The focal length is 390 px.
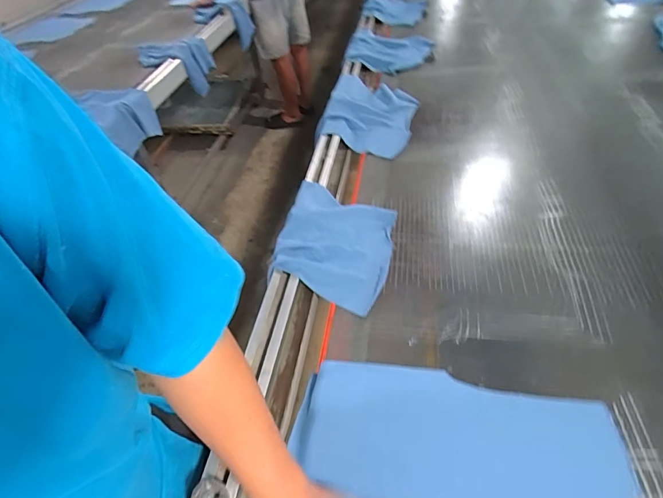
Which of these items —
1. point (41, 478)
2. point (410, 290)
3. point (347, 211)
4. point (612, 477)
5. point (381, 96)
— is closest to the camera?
point (41, 478)

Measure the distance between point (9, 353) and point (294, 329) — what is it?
0.48 metres

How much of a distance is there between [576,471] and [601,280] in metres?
0.35

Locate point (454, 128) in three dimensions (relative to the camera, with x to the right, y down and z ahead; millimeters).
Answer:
(350, -341, 1094)

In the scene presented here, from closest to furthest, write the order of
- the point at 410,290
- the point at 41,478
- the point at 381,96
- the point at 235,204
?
the point at 41,478
the point at 410,290
the point at 381,96
the point at 235,204

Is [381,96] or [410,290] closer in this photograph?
[410,290]

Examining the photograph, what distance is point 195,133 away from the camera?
259.1 centimetres

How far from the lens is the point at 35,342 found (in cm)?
20.1

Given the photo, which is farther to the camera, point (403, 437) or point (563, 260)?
point (563, 260)

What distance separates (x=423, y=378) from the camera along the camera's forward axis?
0.57m

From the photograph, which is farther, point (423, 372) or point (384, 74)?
point (384, 74)

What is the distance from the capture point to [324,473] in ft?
1.65

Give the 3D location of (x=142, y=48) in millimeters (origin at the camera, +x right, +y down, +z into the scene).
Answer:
(-793, -842, 1623)

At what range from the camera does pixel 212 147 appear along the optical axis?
102.78 inches

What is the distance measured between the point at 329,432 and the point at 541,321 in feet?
1.26

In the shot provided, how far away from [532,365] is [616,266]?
293 millimetres

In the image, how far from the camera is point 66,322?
0.22 metres

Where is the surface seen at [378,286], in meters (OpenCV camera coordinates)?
(0.085, 0.067, 0.696)

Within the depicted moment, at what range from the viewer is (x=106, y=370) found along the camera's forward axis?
272 mm

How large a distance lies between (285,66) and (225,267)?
2.52 meters

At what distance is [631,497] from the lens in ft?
1.47

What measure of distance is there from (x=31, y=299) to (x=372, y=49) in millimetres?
1564

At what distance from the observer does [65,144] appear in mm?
209
